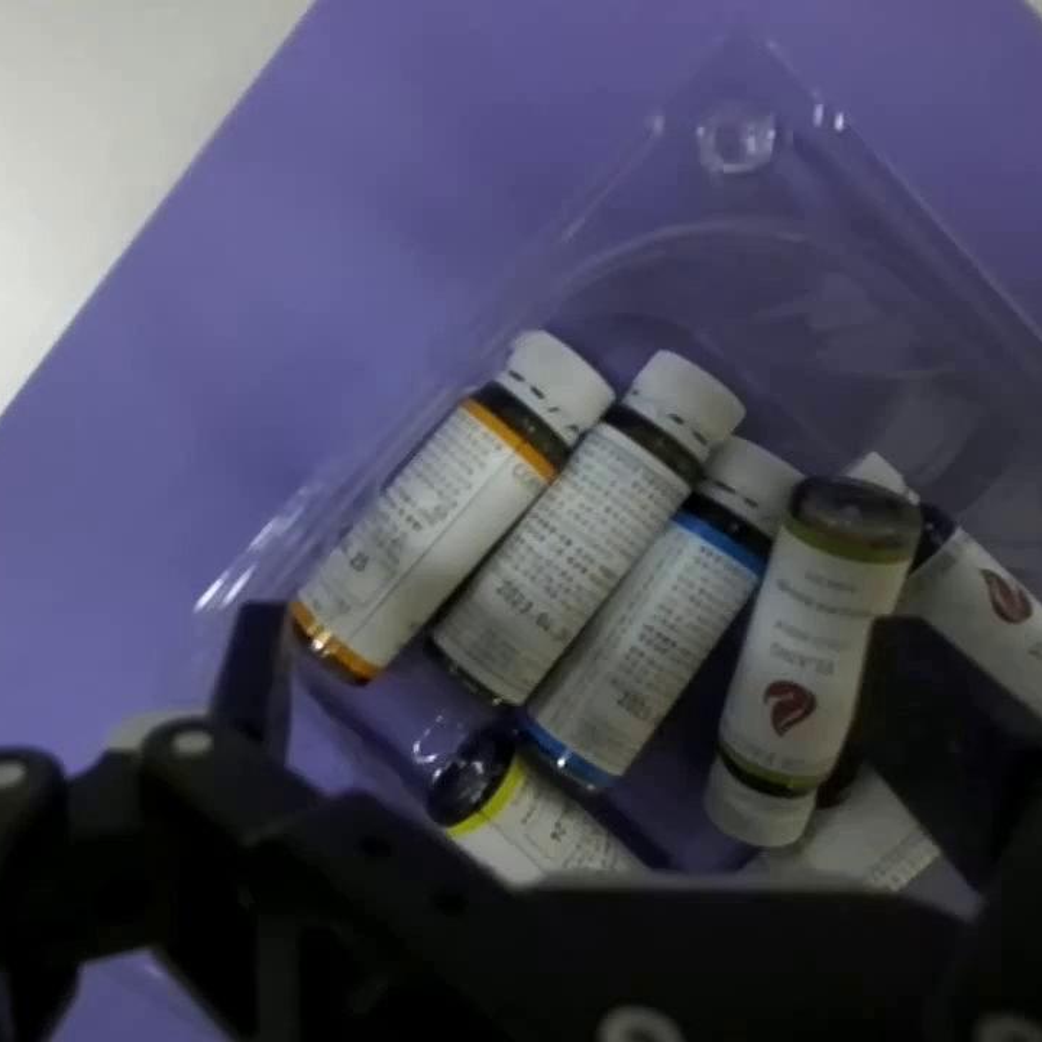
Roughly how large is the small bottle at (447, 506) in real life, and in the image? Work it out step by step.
Physical span: about 7.6 cm
Endpoints: (317, 654), (581, 357)
Span in the image = sqrt((581 - 317)^2 + (654 - 357)^2) = 397 px
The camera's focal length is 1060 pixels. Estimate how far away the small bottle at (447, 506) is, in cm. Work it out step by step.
Distance = focal length * physical span / span in the image = 1060 * 7.6 / 397 = 20.3 cm
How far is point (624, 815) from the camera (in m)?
0.24
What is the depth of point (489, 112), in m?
0.21
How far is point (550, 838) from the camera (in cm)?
22.0
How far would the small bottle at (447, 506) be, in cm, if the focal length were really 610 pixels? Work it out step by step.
Distance = focal length * physical span / span in the image = 610 * 7.6 / 397 = 11.7 cm
